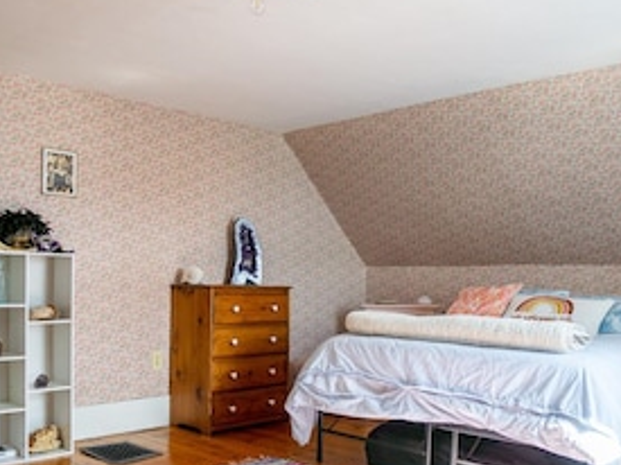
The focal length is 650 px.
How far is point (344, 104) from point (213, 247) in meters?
1.34

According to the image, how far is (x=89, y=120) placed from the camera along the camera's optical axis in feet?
13.4

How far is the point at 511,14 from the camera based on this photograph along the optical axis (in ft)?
9.53

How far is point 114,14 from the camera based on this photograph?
9.61 feet

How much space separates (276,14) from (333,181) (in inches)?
96.8

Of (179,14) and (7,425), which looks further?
(7,425)

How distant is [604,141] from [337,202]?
85.2 inches

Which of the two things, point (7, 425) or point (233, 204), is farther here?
point (233, 204)

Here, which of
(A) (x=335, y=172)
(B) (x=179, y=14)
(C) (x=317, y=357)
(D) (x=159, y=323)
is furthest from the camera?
(A) (x=335, y=172)

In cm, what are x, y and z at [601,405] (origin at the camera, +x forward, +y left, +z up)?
(250, -112, -68)

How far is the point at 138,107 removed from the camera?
14.2 ft

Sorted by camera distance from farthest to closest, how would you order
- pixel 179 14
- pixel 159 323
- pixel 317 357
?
1. pixel 159 323
2. pixel 317 357
3. pixel 179 14

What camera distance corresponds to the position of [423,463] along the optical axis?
3228 mm

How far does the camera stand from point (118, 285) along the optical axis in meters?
4.13

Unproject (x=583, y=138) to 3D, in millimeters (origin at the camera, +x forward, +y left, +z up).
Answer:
(3947, -1578, 522)

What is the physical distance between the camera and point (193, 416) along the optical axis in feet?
13.6

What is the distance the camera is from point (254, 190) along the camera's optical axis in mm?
4983

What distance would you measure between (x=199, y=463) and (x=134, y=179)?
1892 mm

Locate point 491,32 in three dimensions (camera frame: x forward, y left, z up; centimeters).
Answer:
(311, -81, 88)

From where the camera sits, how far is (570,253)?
4.72m

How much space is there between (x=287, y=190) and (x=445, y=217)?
1.25 metres

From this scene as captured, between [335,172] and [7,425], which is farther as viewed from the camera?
[335,172]

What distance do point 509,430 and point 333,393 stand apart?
0.99 metres
